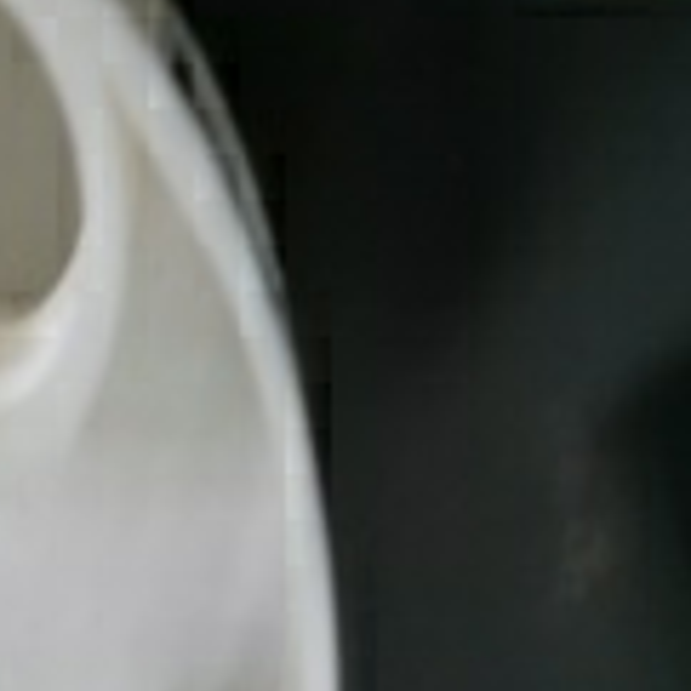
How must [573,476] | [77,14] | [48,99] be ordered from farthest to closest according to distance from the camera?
1. [573,476]
2. [48,99]
3. [77,14]

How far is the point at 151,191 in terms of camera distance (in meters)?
0.101

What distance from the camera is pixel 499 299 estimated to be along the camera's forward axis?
0.118 meters

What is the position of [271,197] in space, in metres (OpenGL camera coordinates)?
(-0.009, 0.010, -0.112)

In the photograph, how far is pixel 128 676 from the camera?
0.110m

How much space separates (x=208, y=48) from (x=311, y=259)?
0.020 meters

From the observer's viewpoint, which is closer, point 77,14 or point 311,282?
point 77,14

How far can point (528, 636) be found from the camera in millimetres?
128

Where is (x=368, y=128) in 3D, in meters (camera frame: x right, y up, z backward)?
(0.003, 0.015, -0.112)

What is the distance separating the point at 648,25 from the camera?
0.377ft

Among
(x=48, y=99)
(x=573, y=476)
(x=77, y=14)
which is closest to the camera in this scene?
(x=77, y=14)

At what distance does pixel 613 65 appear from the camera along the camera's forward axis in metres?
0.115

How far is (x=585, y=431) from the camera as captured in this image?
0.123m

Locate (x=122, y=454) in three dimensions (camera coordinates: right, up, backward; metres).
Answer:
(-0.026, -0.007, -0.106)

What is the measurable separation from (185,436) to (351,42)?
0.110 ft

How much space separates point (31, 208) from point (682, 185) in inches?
3.24

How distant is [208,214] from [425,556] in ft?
0.174

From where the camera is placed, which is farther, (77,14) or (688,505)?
(688,505)

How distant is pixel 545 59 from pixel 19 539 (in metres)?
0.072

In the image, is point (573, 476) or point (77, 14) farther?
point (573, 476)

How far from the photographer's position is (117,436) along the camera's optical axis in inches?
4.16

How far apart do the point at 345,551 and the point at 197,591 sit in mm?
22

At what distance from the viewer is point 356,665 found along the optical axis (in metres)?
0.125
